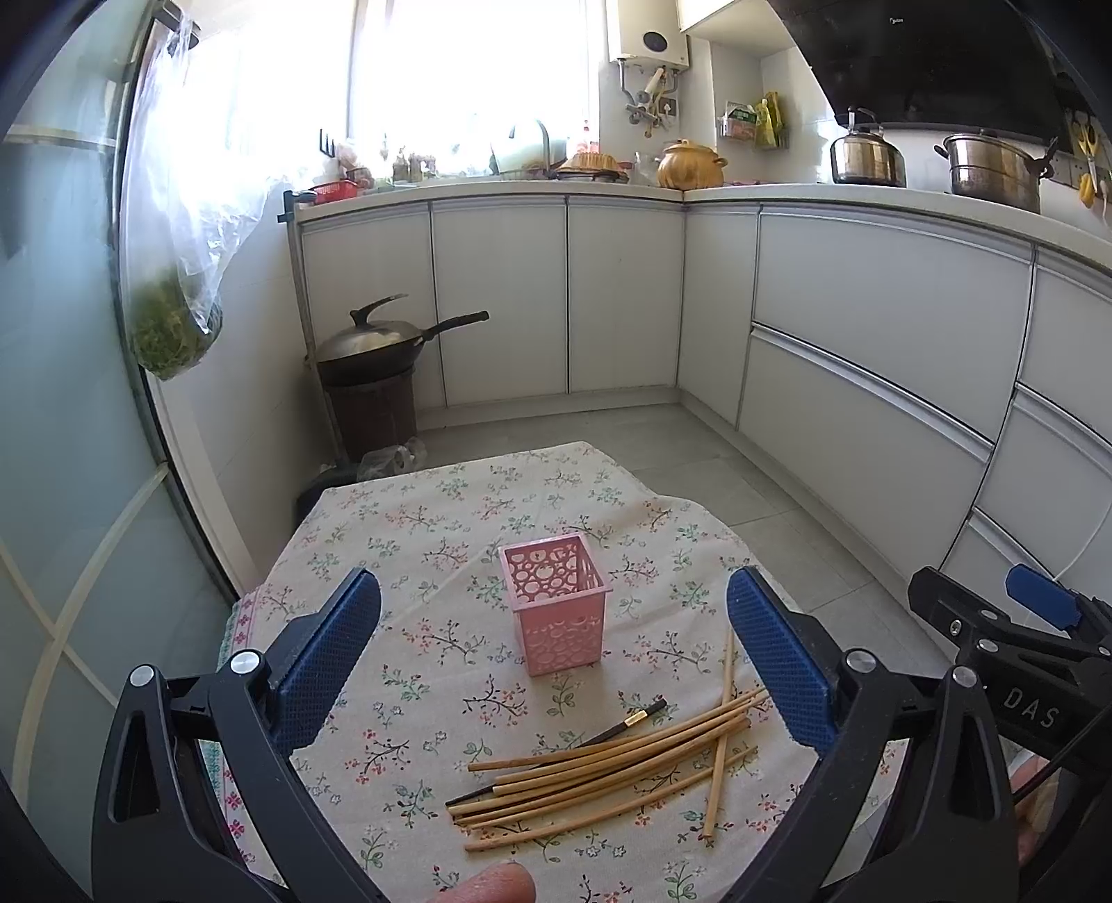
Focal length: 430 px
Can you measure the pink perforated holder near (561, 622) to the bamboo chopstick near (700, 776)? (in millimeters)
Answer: 173 mm
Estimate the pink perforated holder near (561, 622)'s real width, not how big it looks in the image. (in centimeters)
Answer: 7.4 cm
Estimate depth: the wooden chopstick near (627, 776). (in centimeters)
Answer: 24.9 cm
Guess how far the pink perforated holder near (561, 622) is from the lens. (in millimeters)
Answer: 318 mm
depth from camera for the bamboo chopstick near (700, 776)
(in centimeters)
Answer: 24.7 cm
